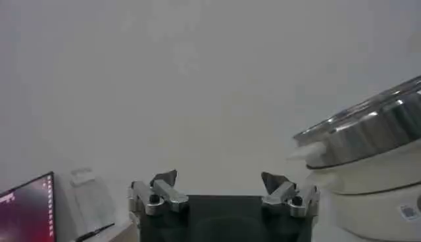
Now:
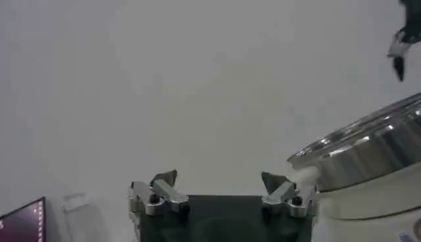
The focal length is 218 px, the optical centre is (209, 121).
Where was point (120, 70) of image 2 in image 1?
[125, 47]
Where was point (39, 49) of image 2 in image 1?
[42, 24]
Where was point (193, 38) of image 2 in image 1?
[199, 15]
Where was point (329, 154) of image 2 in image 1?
[336, 129]
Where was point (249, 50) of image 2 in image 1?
[256, 28]
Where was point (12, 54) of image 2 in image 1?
[16, 29]
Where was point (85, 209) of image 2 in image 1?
[92, 183]
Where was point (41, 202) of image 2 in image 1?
[49, 176]
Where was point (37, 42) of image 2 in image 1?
[40, 16]
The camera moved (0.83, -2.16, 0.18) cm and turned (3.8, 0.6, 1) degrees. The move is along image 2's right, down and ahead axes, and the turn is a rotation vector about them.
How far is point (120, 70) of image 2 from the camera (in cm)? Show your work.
Match in image 1: (125, 47)
Lens distortion: small
Without the rotation = (125, 47) rotated by (-3.8, -0.6, -1) degrees = (123, 64)
Parallax in y = 64 - 70 = -6 px, too small to triangulate
Estimated depth: about 71.5 cm
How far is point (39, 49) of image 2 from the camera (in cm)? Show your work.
Match in image 1: (42, 24)
Lens distortion: small
Without the rotation = (42, 24) rotated by (-3.8, -0.6, -1) degrees = (41, 43)
Parallax in y = 43 - 49 = -6 px, too small to triangulate
Estimated depth: about 72.5 cm
